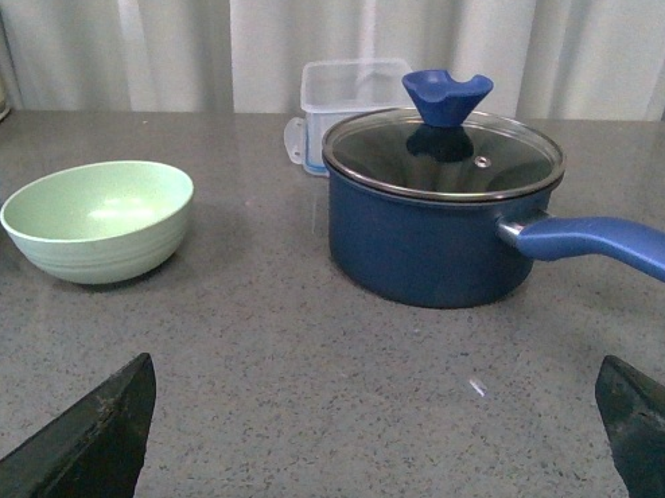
From where the picture was taken, the green bowl at pixel <98, 220> is about 42.8 cm away.
The z-distance from the camera to point <14, 65> is 72.1 cm.
Relative to point <372, 339>, point <360, 46> is further back by 36.2 cm.
Looking through the camera, point <147, 97> is about 74.4 cm away.
The z-distance from the camera to point <272, 70> is 71.5 cm.
The real-world distance between point <7, 432> and the green bowl at pixel <98, 220> is approximately 19.8 cm.
Seen from the camera, of point <7, 432> and point <275, 302> the further one is point <275, 302>.
